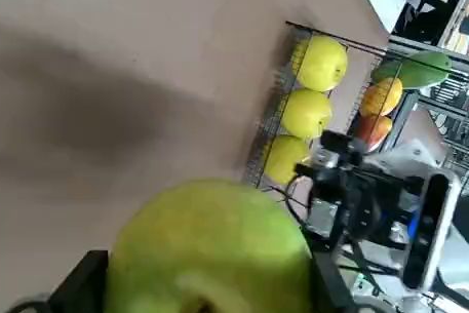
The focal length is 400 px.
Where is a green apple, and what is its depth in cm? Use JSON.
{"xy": [206, 286], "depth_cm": 12.5}
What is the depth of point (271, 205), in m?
0.147
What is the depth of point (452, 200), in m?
0.308
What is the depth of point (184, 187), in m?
0.150
